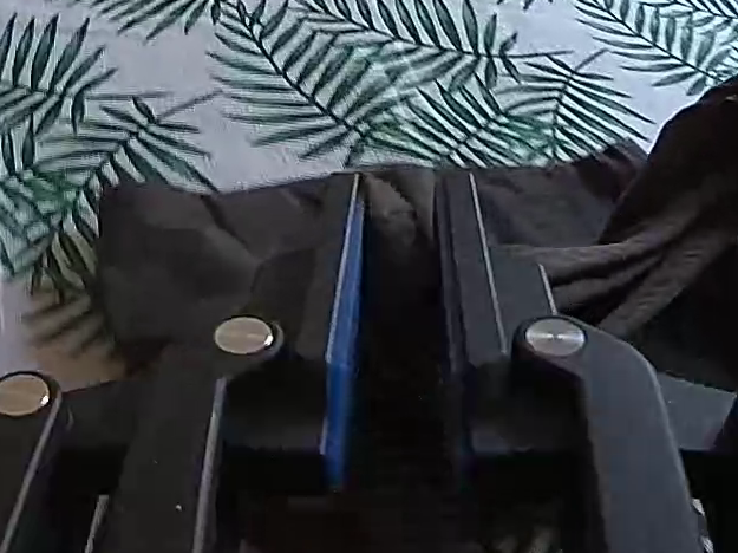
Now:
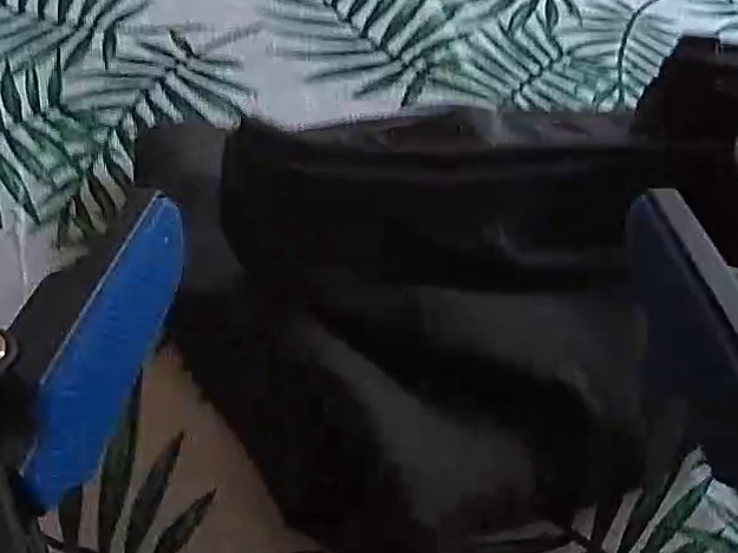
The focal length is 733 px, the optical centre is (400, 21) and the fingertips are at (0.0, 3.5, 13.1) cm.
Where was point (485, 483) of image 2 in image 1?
[418, 506]
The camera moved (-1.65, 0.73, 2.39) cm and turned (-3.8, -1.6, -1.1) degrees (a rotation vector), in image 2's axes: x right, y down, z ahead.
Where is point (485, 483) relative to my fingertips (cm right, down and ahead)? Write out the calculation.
In image 1: (418, 506)
Lens distortion: too large to triangulate
Depth ≈ 14.2 cm
Right of the camera ≈ 1.9 cm
Down from the camera ≈ 10.5 cm
Offset = (right, down, depth) - fingertips = (1.9, 10.5, 14.2) - (0.0, 3.5, 13.1) = (1.9, 7.0, 1.1) cm
Would the fingertips close on that exact spot? no
